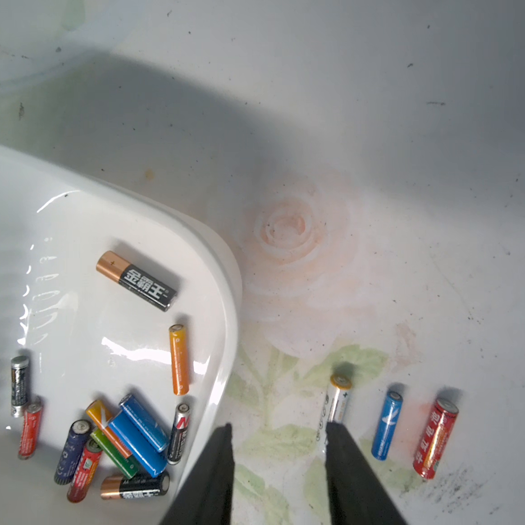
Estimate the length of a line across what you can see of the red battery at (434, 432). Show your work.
Actual size ≈ 5.0 cm
Opposite edges: (419, 474), (447, 400)
Size in the image = sqrt((447 - 419)^2 + (474 - 400)^2) = 79 px
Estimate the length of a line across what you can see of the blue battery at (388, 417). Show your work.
Actual size ≈ 4.5 cm
Opposite edges: (377, 459), (396, 392)
Size in the image = sqrt((396 - 377)^2 + (459 - 392)^2) = 70 px
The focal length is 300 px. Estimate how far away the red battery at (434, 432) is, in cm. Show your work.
Distance from the camera = focal length * actual size / size in the image = 300 * 5.0 / 79 = 19.0 cm
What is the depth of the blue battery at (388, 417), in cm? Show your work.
Distance from the camera = focal length * actual size / size in the image = 300 * 4.5 / 70 = 19.3 cm
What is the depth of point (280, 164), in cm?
17.9
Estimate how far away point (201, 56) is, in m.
0.171
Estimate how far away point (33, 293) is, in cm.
21.3
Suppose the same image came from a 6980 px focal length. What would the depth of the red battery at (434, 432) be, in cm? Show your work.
Distance from the camera = focal length * actual size / size in the image = 6980 * 5.0 / 79 = 441.8 cm
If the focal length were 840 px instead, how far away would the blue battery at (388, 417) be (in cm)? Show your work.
Distance from the camera = focal length * actual size / size in the image = 840 * 4.5 / 70 = 54.0 cm
